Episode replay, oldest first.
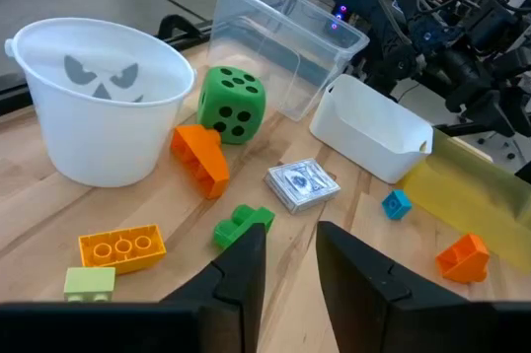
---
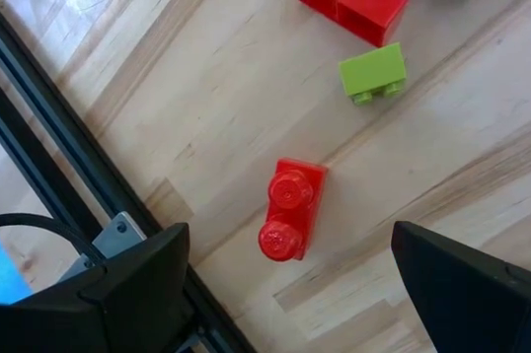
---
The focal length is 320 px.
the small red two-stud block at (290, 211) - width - 3.2 centimeters
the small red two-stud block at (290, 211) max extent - 6.4 centimeters
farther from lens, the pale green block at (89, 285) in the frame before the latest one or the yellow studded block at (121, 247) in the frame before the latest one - the yellow studded block
